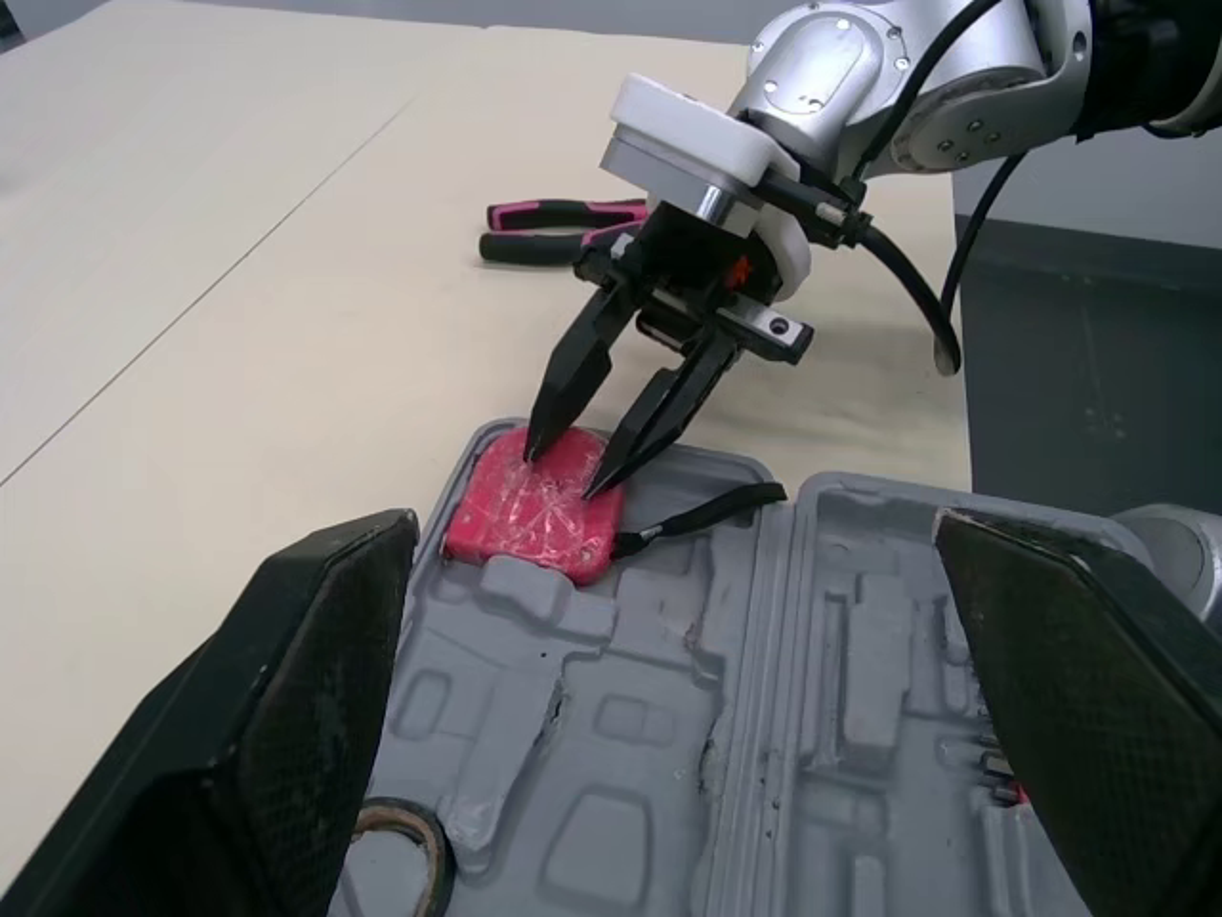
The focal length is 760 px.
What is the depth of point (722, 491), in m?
0.290
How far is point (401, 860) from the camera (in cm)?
20.3
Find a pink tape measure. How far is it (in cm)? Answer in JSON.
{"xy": [506, 522], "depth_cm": 26.9}
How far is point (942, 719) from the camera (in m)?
0.233
